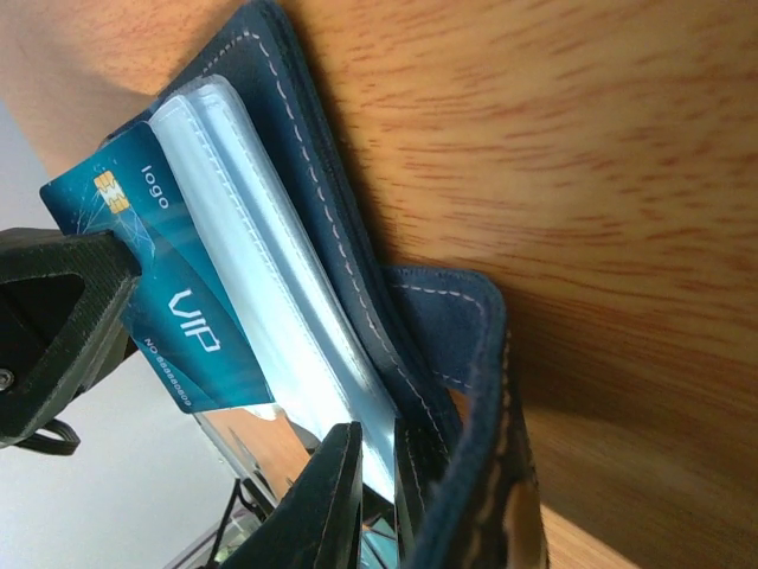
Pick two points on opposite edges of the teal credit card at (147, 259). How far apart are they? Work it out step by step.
Actual span ≈ 8.1 cm
Opposite edges: (92, 156), (228, 407)
Span in the image = √((228 − 92)² + (407 − 156)²) = 285 px
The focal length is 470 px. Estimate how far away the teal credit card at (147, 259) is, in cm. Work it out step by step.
Depth = focal length × actual span / span in the image = 470 × 8.1 / 285 = 13.4 cm
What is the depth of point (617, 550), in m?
0.07
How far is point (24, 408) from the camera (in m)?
0.15
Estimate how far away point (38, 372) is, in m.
0.14
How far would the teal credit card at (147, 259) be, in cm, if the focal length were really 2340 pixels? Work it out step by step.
Depth = focal length × actual span / span in the image = 2340 × 8.1 / 285 = 66.5 cm
